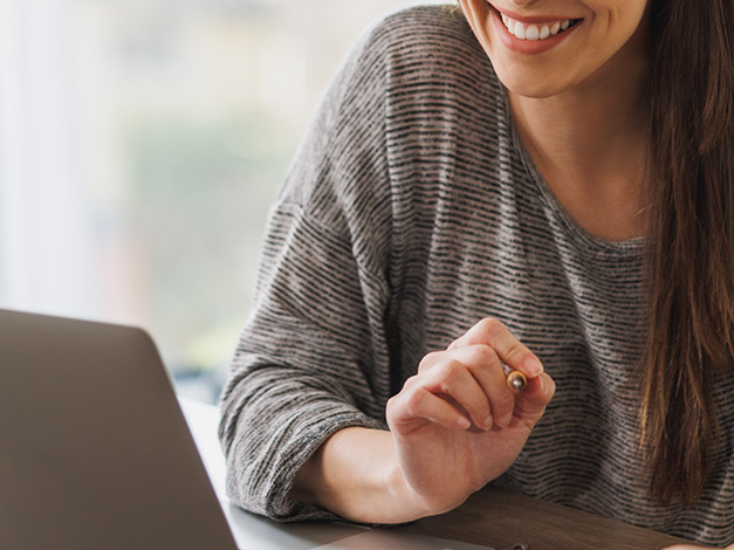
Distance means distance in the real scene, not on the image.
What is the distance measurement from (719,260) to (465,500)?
32 cm

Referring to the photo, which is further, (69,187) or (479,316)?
(69,187)

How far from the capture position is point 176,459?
882mm

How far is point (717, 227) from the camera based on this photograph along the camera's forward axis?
1.33 meters

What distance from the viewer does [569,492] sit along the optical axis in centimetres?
144

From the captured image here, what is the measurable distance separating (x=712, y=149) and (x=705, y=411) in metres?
0.23

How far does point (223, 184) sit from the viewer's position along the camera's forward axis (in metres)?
3.19

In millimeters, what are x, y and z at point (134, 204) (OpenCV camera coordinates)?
(-480, -146, 3182)

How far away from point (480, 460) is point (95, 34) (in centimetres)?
222

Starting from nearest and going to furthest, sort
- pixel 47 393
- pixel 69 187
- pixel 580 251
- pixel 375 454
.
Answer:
pixel 47 393
pixel 375 454
pixel 580 251
pixel 69 187

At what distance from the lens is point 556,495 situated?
4.72 ft

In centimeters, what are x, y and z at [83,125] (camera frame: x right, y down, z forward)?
(-57, -30, 307)

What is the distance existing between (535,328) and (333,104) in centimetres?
30

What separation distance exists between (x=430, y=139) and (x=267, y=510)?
44cm

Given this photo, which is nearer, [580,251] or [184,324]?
[580,251]

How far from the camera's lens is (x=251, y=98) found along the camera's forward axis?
3.14 m

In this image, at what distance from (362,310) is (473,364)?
1.45 ft

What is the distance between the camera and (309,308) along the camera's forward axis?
1.41 metres

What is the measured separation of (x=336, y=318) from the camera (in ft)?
4.67

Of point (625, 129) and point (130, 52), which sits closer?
point (625, 129)

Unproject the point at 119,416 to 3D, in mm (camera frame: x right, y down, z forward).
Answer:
(-140, 80, 879)

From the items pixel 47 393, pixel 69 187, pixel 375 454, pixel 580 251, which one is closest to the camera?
pixel 47 393

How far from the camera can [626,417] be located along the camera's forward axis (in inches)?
55.4
